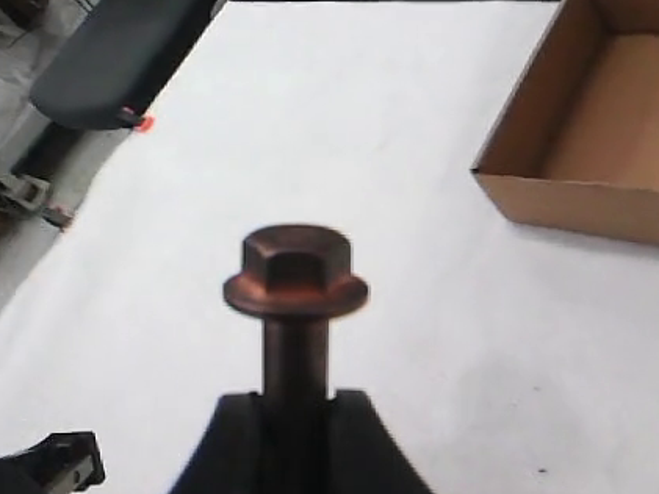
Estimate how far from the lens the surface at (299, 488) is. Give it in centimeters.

Roughly 10.3 centimeters

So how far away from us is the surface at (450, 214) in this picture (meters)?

Roughly 0.480 meters

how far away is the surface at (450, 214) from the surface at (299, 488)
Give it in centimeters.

Roughly 38.9 centimeters

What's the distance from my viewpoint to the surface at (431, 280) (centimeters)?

Roughly 45.9 centimeters

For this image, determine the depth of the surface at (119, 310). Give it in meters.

Roughly 0.603 meters

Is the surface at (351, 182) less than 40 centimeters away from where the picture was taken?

No

